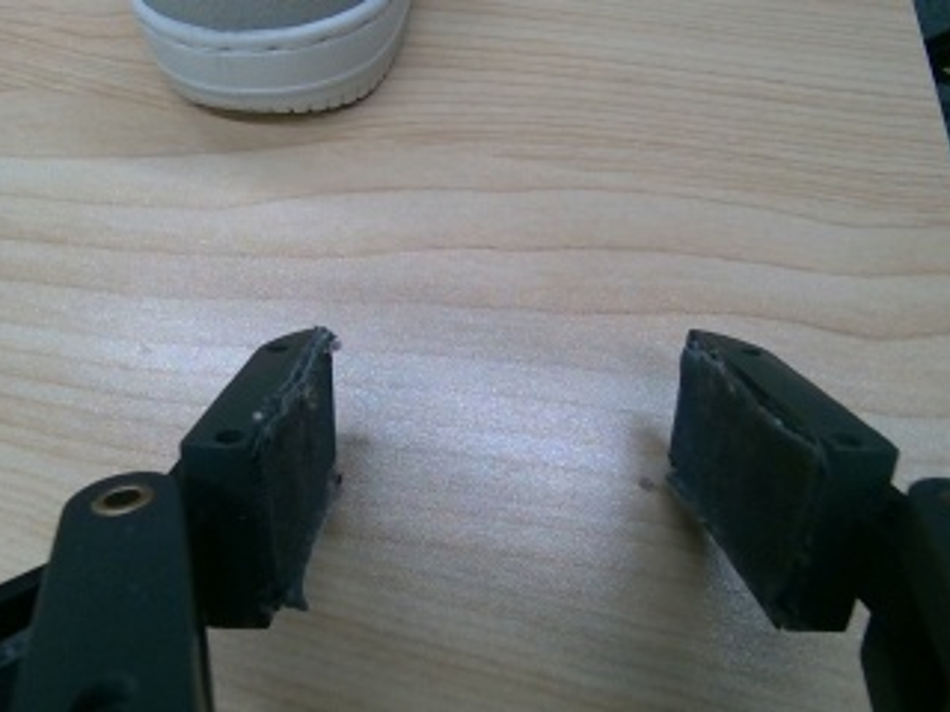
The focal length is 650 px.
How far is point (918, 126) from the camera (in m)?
0.15
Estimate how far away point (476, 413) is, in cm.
11.2
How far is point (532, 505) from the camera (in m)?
0.10
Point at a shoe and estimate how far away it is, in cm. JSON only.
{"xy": [256, 54], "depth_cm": 12.9}
